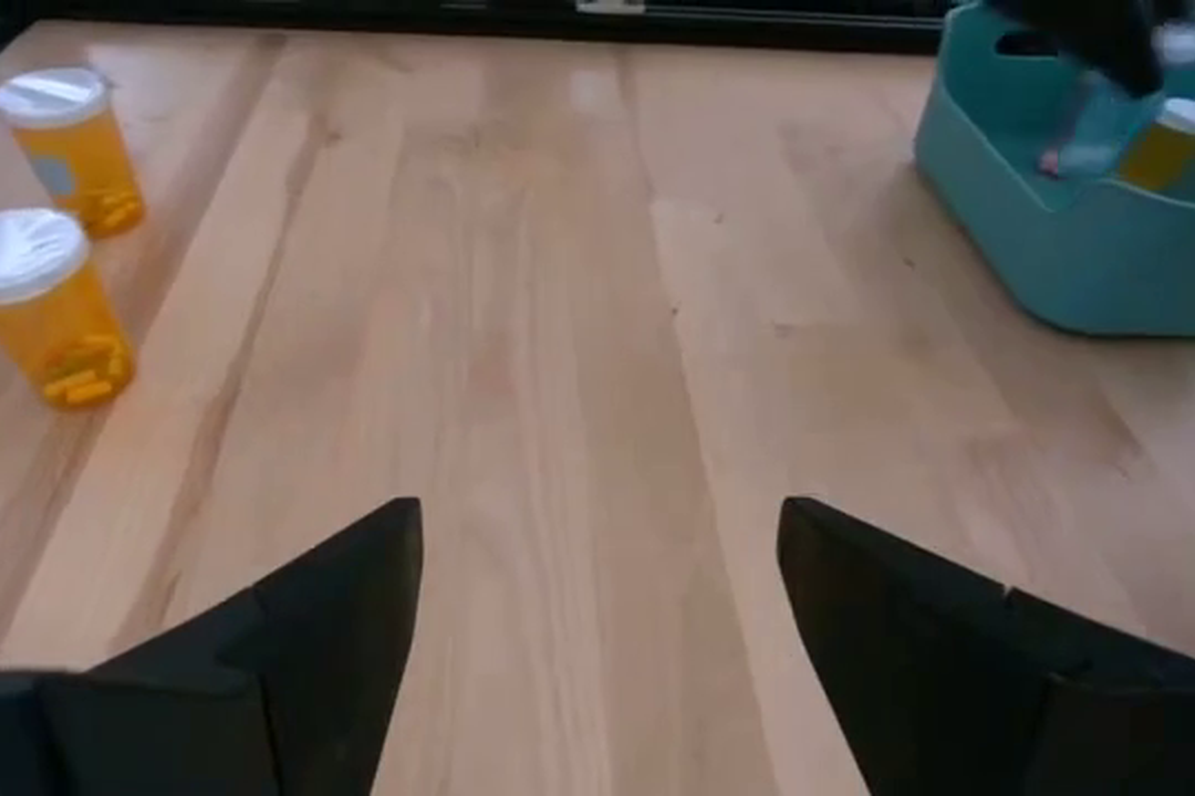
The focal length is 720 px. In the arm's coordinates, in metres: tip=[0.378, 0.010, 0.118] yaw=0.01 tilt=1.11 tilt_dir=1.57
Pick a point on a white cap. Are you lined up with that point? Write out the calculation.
White cap: pixel (12, 253)
Where the gripper would land if lowered vertically: (555, 774)
Gap right in the picture ≈ -0.186 m
Gap up in the picture ≈ 0.140 m
Picture right, in the arm's axes = (cos(yaw), sin(yaw)) = (cos(0.01), sin(0.01)) = (1.000, 0.010)
Picture up, in the arm's axes = (-sin(yaw), cos(yaw)) = (-0.010, 1.000)
Move = gap right × picture right + gap up × picture up = -0.186 × (1.000, 0.010) + 0.140 × (-0.010, 1.000) = (-0.187, 0.138) m
Goal = tip + move = (0.378, 0.010) + (-0.187, 0.138) = (0.191, 0.148) m
Distance to move = √((-0.187)² + 0.138²) = 0.232 m
Lined up (within 0.02 m)? 0.232 ≥ 0.02, so no
